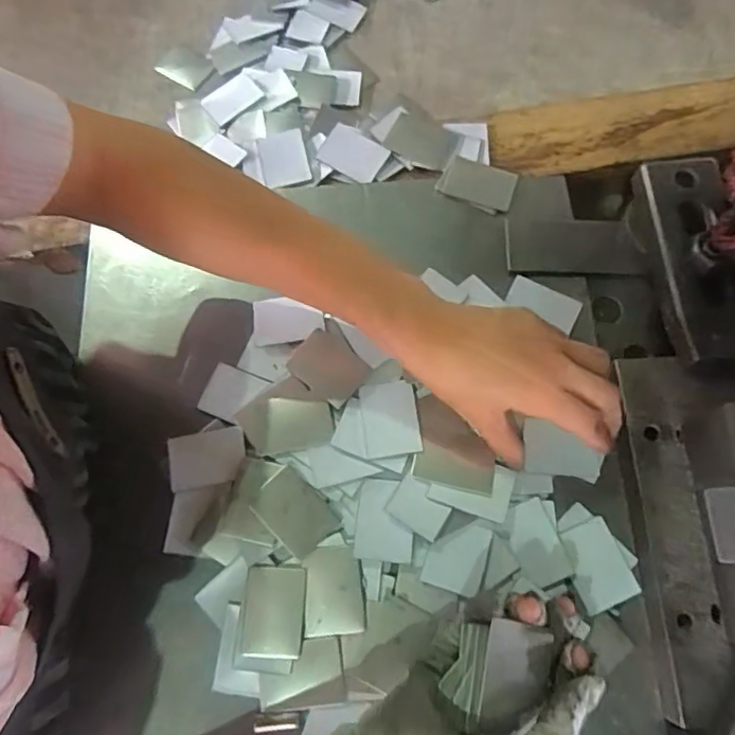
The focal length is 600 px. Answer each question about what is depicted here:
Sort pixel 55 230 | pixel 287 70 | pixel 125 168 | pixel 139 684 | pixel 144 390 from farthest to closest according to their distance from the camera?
pixel 287 70, pixel 55 230, pixel 144 390, pixel 139 684, pixel 125 168

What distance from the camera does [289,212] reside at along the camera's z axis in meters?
0.325

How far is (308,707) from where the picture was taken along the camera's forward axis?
33.6 cm

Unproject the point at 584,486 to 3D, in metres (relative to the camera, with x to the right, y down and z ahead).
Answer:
(0.133, 0.073, 0.370)

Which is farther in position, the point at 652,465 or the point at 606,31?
the point at 606,31

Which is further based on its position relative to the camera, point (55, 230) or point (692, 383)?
point (55, 230)

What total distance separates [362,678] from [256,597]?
0.246ft

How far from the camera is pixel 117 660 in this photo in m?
0.349

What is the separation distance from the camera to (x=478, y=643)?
11.75 inches

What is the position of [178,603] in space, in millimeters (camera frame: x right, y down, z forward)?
(-112, 140, 358)

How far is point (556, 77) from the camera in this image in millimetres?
533

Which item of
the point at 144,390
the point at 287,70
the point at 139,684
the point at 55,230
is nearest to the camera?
the point at 139,684

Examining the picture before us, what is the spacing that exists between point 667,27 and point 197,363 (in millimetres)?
511

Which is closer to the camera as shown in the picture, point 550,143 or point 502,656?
point 502,656

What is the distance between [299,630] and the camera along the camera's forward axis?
13.67 inches

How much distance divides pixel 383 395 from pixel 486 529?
10.2cm

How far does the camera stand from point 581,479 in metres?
0.371

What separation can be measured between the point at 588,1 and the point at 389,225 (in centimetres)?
33.1

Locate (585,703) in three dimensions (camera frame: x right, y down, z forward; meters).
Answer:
(0.100, 0.155, 0.279)

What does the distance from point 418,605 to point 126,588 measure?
6.84 inches

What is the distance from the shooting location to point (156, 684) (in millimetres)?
346

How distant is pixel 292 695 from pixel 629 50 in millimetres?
573

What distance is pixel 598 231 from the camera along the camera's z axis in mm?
423
